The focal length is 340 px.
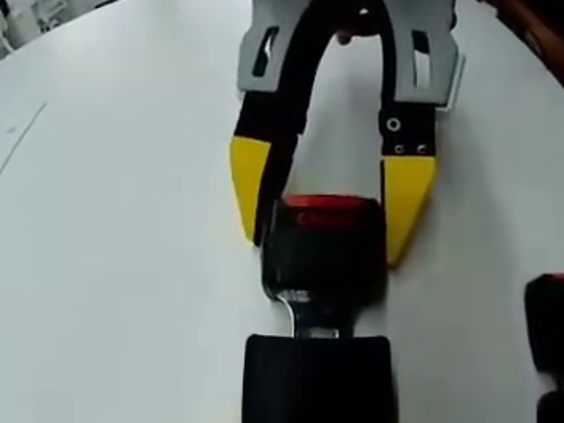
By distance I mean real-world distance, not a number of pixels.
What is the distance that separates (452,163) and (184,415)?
7.77 inches

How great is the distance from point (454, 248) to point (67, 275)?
21.1 centimetres

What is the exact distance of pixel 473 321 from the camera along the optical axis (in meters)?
0.13

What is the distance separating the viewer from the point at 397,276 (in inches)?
5.75

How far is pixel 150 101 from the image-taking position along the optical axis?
10.10 inches

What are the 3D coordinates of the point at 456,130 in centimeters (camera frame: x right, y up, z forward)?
(11.6, 6.0, 20.5)

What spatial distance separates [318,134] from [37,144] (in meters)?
0.26

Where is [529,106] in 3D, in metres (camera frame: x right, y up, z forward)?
(0.208, 0.104, 0.227)

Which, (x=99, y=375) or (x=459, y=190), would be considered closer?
(x=99, y=375)

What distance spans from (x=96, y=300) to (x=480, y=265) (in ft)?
0.65

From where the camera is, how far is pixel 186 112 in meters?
0.24

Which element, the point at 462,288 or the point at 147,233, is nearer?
the point at 462,288

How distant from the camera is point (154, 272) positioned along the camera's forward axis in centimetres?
16.0

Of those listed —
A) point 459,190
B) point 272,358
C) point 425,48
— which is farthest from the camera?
point 459,190

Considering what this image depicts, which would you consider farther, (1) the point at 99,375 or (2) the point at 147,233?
(2) the point at 147,233

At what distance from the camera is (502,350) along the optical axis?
0.390ft

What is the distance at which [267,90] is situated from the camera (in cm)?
14.7

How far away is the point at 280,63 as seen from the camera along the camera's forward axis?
5.72 inches

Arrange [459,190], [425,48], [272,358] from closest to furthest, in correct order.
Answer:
[272,358]
[425,48]
[459,190]

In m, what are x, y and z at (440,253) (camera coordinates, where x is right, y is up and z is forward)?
(0.077, -0.018, 0.151)

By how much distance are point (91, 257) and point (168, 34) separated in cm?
30.2

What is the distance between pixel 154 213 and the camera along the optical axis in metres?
0.18

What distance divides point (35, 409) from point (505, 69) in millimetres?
452
